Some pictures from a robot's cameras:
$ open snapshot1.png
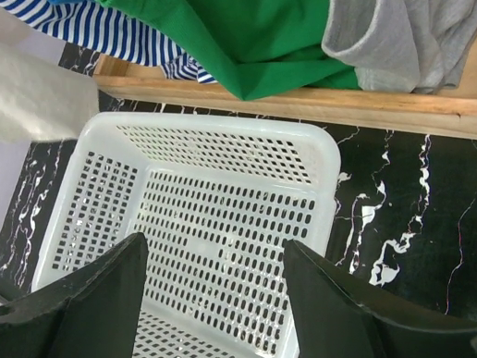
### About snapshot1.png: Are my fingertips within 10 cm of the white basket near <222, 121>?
no

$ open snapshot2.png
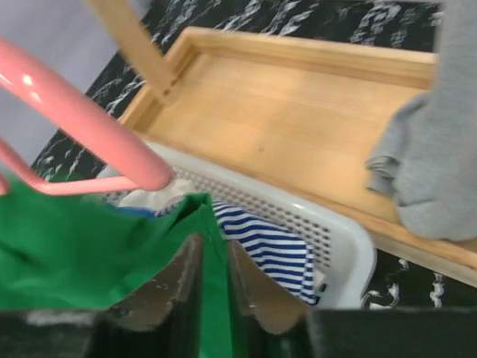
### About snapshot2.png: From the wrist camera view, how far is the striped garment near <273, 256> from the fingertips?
22.5 cm

